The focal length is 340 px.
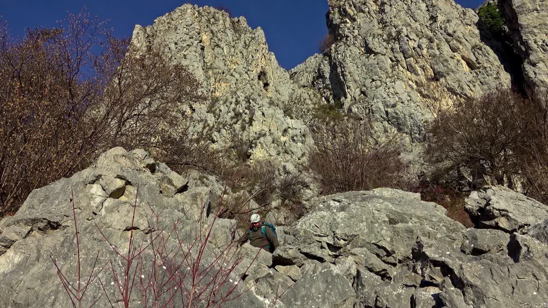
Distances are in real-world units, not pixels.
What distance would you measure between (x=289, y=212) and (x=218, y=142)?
9.03m

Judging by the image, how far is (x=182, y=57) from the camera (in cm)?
2723

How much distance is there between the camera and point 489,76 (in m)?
26.1

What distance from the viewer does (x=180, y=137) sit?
12.8m

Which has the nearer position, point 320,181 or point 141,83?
point 141,83

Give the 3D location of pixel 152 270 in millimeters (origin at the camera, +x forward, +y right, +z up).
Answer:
(4160, -1504, -1436)

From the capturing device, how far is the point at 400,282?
4.95m

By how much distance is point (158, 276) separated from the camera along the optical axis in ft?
12.4

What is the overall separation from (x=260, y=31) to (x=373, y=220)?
28412 mm

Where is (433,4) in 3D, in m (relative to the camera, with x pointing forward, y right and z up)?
(29.03, 13.78, 12.86)

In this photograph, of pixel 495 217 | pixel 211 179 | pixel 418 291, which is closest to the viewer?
pixel 418 291

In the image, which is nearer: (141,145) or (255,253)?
(255,253)

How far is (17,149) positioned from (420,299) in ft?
25.0

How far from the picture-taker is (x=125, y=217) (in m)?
4.79

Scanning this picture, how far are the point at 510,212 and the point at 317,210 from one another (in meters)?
3.79

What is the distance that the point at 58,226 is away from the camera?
4777mm

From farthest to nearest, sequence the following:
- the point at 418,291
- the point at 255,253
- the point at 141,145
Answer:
the point at 141,145
the point at 255,253
the point at 418,291

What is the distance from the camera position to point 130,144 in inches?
433

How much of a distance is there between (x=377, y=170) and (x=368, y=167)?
2.93ft

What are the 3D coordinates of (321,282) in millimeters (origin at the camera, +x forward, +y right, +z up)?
(4836, 685, -1841)

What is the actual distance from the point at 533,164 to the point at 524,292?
9273 millimetres

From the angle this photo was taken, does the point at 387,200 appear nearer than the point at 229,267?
No

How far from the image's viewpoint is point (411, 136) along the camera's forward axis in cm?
2480
